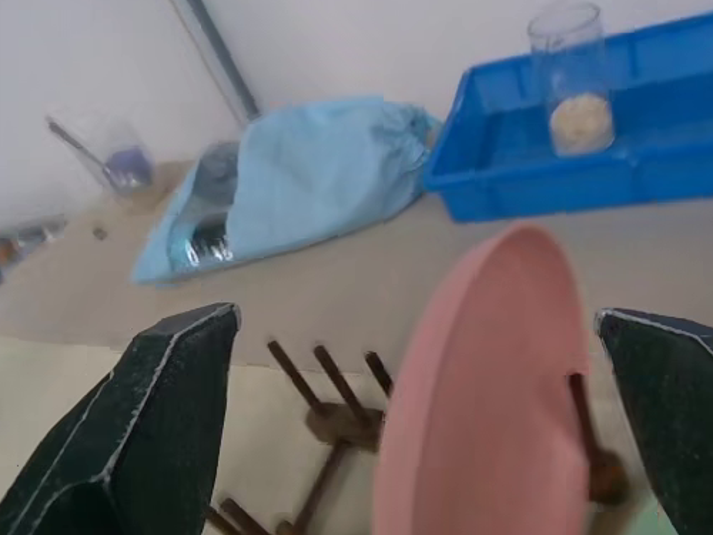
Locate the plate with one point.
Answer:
(476,391)

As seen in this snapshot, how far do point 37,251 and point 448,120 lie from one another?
646 millimetres

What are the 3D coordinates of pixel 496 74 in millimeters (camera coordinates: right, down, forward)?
(148, -203, 587)

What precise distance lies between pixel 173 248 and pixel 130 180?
0.816ft

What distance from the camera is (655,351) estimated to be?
0.083 m

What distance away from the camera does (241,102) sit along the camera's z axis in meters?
0.989

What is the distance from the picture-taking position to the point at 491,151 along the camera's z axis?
0.569 metres

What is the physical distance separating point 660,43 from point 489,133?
0.583 feet

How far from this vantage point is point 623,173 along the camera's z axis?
1.346 ft

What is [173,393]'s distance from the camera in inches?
2.85

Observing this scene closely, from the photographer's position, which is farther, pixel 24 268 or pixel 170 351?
pixel 24 268

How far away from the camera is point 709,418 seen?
7.1 cm

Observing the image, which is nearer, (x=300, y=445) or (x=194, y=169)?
(x=300, y=445)

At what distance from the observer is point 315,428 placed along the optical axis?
1.180 ft

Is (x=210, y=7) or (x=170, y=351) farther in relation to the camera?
(x=210, y=7)

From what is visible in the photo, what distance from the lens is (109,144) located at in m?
0.783

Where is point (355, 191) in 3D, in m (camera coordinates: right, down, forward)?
(-0.001, -0.071, 0.536)

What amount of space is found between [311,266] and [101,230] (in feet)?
1.358
